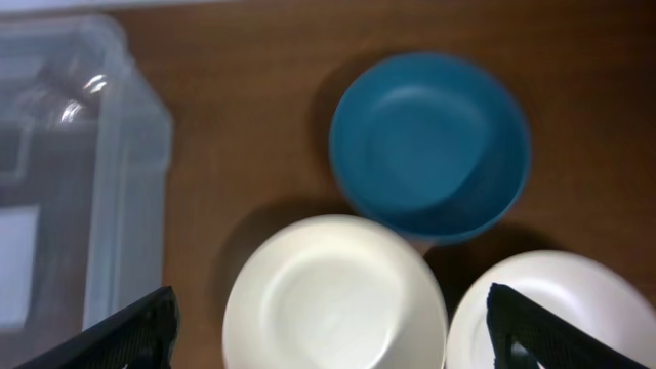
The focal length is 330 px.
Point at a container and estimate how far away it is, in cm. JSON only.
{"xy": [85, 118], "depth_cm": 40.1}
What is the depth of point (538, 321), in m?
0.073
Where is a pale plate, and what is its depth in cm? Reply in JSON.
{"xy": [335, 308], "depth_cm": 34.4}
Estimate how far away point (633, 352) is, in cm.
31.7
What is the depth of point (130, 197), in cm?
29.3
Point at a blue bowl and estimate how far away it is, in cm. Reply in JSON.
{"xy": [432, 152], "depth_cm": 38.6}
